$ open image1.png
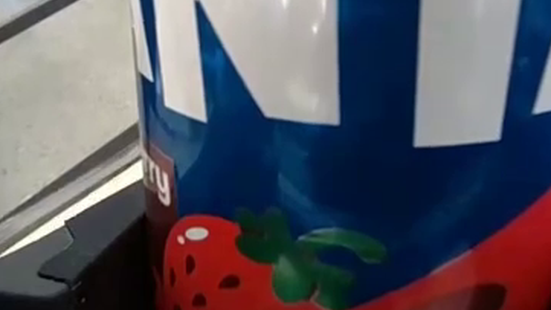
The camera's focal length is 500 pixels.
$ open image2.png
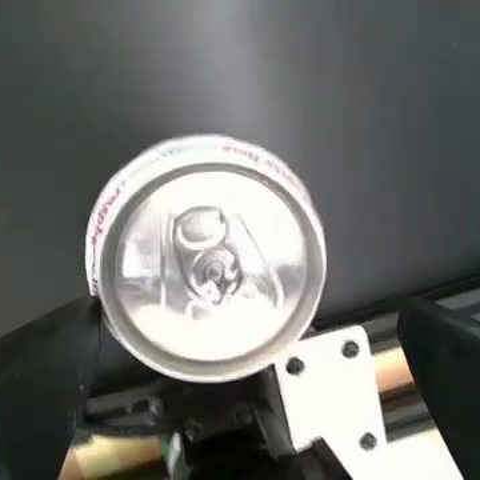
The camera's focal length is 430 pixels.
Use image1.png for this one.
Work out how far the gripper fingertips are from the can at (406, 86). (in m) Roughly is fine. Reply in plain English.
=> Estimated at 0.06 metres.
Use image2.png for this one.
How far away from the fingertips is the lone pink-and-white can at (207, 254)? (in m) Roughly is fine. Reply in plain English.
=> About 0.02 metres from the lone pink-and-white can at (207, 254).
